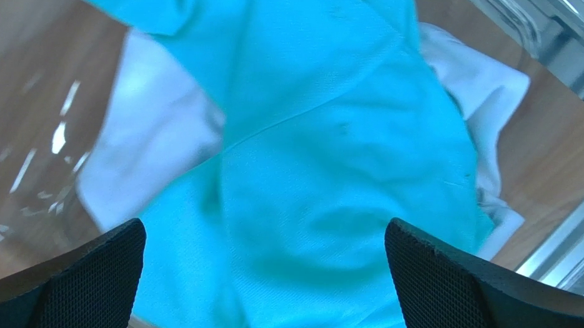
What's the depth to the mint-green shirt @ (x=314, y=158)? 8.0 inches.
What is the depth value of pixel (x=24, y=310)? 2.8 inches.
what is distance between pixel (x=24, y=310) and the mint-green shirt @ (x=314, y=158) 5.8 inches.
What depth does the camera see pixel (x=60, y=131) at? 10.1 inches.
